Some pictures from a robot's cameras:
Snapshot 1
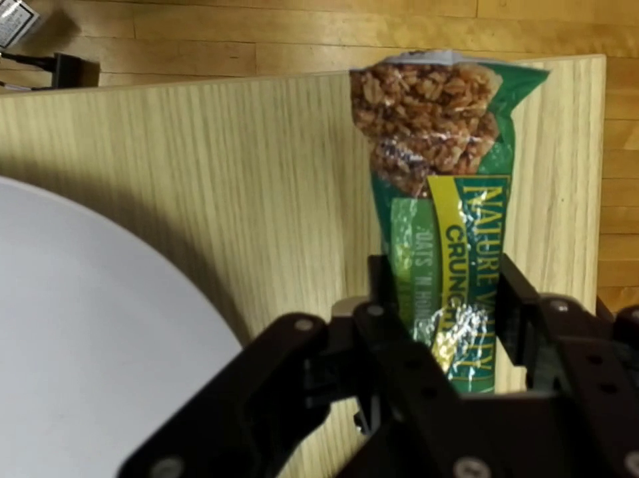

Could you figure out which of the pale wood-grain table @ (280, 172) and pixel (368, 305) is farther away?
the pale wood-grain table @ (280, 172)
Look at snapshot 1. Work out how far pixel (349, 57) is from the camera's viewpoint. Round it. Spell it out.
eighty-eight centimetres
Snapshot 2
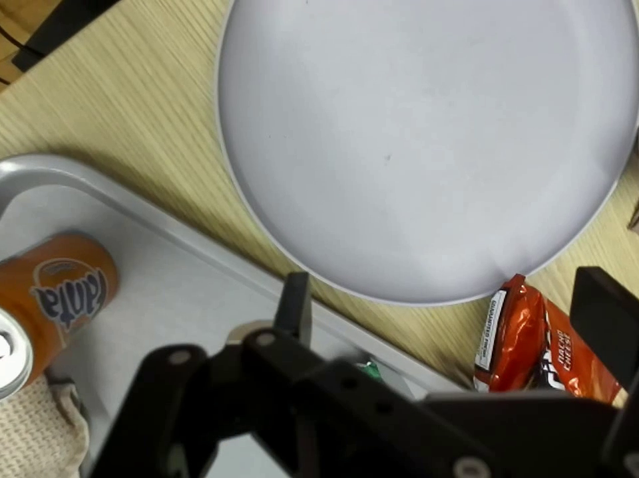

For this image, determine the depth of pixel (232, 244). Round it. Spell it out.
thirty-three centimetres
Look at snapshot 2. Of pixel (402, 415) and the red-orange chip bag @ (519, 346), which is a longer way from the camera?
the red-orange chip bag @ (519, 346)
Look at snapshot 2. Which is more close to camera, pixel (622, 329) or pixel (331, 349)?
pixel (622, 329)
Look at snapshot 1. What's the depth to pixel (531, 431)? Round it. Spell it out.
eight centimetres
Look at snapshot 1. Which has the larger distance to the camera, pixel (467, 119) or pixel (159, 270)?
pixel (159, 270)
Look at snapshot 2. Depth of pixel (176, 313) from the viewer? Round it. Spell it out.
thirty-four centimetres
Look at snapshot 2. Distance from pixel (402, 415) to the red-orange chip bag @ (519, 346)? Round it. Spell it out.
twenty-four centimetres
